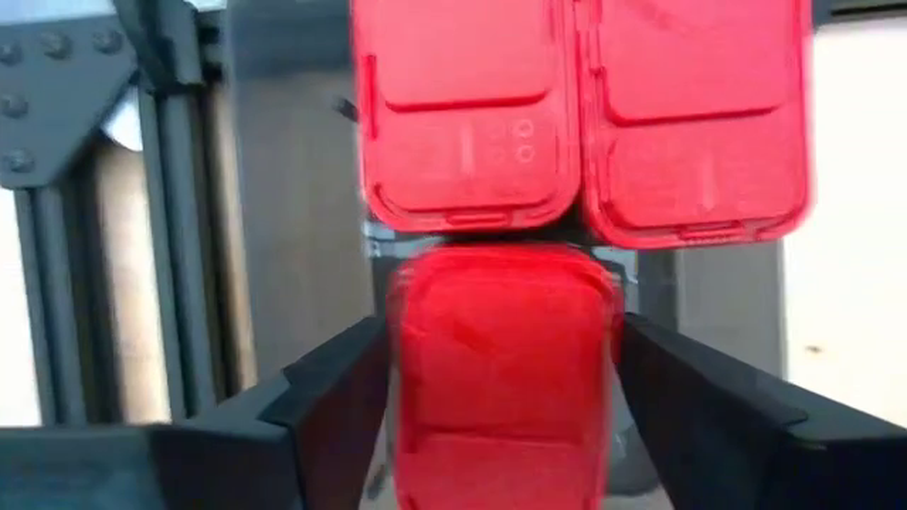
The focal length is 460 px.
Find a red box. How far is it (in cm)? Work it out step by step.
Location: (505, 383)
Edges: (400, 376), (610, 376)
Apparent span = 610 - 400 = 210 px
Actual span ≈ 4.4 cm
Depth = focal length × actual span / apparent span = 460 × 4.4 / 210 = 9.6 cm
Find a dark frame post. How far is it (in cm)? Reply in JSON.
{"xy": [186, 213], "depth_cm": 17.3}
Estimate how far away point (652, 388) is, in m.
0.089
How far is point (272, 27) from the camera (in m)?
0.177
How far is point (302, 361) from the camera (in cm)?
8.0
